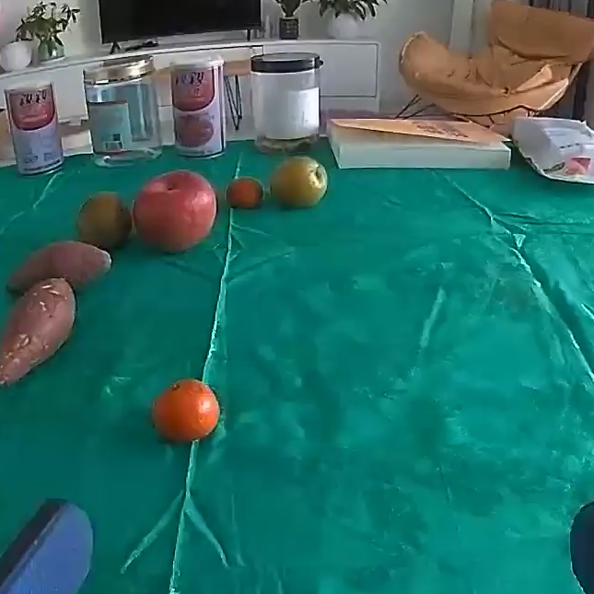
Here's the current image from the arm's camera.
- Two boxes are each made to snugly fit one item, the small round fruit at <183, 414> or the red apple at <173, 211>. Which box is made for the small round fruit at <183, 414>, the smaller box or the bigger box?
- The smaller box.
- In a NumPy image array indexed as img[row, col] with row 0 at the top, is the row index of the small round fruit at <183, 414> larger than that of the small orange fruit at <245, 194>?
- Yes.
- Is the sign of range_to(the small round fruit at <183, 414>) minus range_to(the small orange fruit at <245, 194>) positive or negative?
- Negative.
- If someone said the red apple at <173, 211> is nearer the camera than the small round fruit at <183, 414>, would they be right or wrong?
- Wrong.
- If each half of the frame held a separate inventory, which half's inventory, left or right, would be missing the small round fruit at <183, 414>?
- Right.
